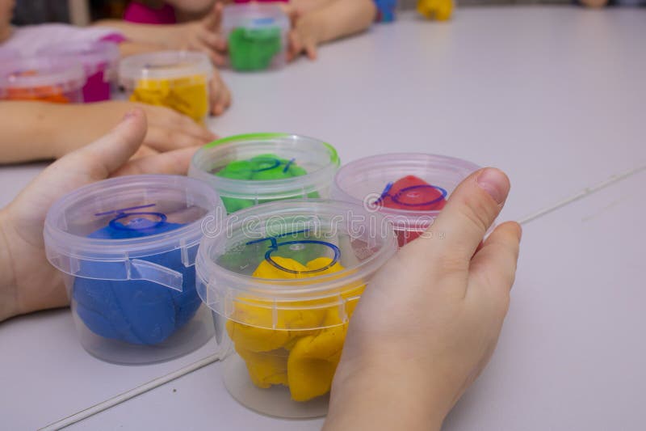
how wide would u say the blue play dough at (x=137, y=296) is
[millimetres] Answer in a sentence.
It measures about 50 mm.

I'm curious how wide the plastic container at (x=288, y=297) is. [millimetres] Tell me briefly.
Just about 82 mm.

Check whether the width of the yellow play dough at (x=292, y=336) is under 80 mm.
Yes.

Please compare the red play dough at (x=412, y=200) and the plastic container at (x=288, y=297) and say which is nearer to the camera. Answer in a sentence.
It looks like the plastic container is nearer.

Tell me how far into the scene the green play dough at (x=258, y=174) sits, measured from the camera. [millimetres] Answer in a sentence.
I'd estimate 431 mm.

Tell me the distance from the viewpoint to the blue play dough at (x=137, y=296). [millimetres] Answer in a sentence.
It's about 346 mm away.

